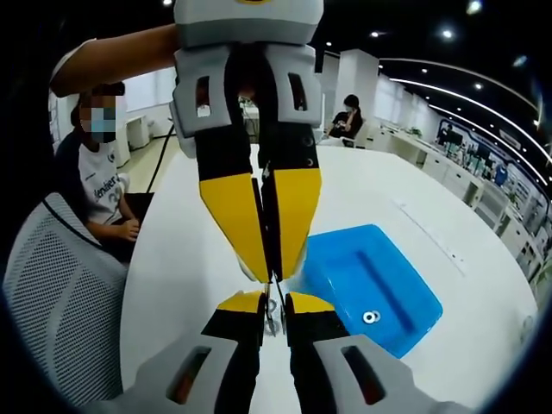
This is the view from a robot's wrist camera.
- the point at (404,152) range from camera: 263 cm
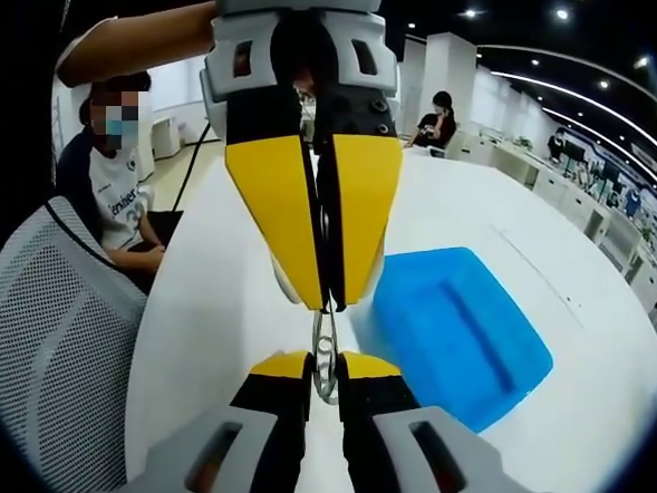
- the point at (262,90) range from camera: 6 cm
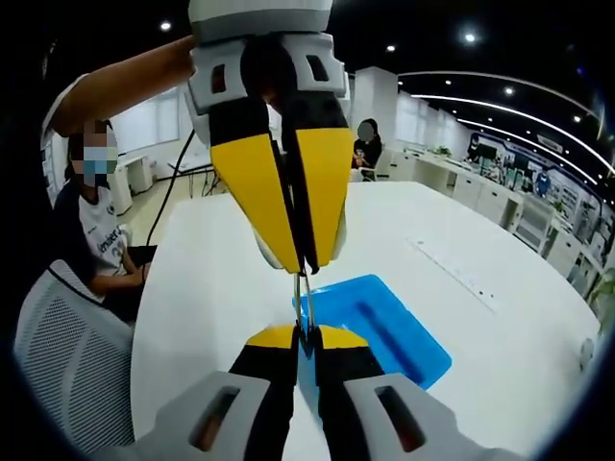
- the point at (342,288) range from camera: 25 cm
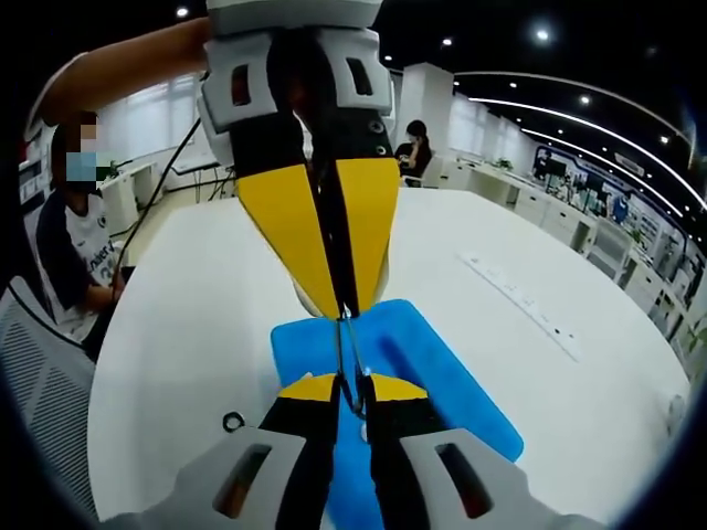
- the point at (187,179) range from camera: 325 cm
